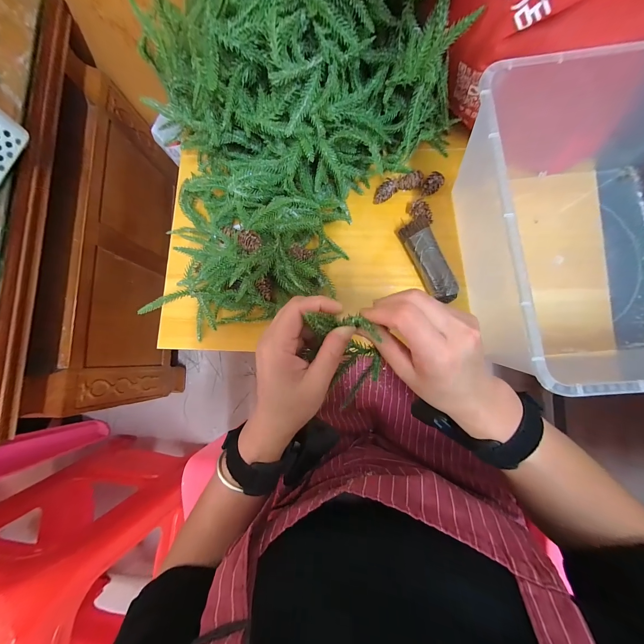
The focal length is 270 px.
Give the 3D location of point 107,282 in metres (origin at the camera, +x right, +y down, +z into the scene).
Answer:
(-0.474, -0.086, 0.604)

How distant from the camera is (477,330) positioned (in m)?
0.182

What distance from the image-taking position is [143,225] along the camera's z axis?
70.5 cm

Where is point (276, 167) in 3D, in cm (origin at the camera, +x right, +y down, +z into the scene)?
(-5.6, -19.0, 33.7)

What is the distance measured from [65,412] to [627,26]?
0.902 metres

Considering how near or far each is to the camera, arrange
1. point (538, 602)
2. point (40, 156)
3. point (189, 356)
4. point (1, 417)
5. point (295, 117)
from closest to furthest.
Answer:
point (538, 602) < point (295, 117) < point (1, 417) < point (40, 156) < point (189, 356)

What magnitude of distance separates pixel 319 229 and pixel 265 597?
1.479ft

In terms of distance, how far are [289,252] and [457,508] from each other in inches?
11.44

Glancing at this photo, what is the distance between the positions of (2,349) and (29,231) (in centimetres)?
18.8

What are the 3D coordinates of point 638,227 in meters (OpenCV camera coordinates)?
(0.413, -0.123, 0.357)

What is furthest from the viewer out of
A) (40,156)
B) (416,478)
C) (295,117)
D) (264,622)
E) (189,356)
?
(189,356)

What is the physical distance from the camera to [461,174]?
1.119ft

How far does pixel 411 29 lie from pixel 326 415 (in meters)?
0.445

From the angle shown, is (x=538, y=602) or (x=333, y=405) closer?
(x=538, y=602)

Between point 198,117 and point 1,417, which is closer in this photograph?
point 198,117

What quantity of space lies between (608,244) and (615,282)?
5.2cm

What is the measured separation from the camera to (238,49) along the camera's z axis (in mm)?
260

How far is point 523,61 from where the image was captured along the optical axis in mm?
247

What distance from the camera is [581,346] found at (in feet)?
1.120

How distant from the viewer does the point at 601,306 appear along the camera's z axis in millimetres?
348

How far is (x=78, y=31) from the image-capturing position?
55.4 cm

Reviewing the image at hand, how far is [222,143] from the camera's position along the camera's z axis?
335 mm

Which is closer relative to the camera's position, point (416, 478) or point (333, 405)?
point (416, 478)
